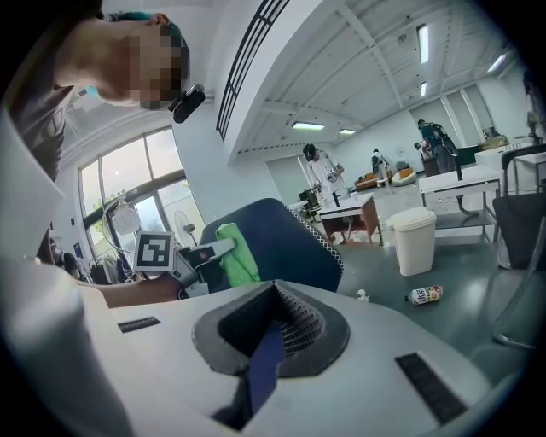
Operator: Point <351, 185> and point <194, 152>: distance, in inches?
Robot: 250.6
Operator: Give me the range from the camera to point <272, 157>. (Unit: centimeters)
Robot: 416.5
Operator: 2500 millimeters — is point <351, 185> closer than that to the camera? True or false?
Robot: False
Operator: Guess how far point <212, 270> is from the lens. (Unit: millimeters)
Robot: 245
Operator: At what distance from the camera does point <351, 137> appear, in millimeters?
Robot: 4315
